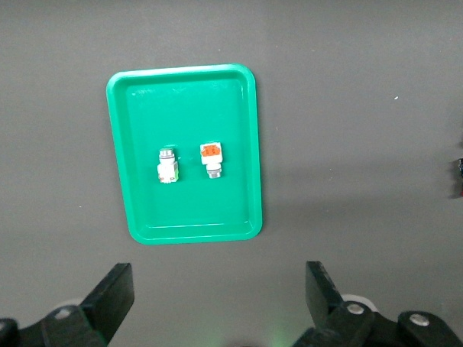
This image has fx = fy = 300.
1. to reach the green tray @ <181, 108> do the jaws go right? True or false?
false
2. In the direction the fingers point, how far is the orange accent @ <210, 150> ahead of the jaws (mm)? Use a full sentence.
The axial distance from the jaws to the orange accent @ <210, 150> is 386 mm.
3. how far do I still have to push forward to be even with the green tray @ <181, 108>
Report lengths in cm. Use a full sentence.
The remaining forward travel before the fingers are even with the green tray @ <181, 108> is 40.4 cm.
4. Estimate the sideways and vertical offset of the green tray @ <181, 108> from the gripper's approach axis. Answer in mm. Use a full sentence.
In the gripper's frame, pointing the fingers straight at the green tray @ <181, 108> calls for a shift of 98 mm left and 141 mm up.
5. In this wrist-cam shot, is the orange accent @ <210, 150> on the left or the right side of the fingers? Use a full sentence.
Relative to my fingers, the orange accent @ <210, 150> is on my left.
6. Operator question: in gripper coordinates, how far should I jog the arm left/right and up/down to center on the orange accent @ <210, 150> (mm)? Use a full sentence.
The sideways and vertical offset from the gripper's axis to the orange accent @ <210, 150> is 43 mm left and 63 mm up.
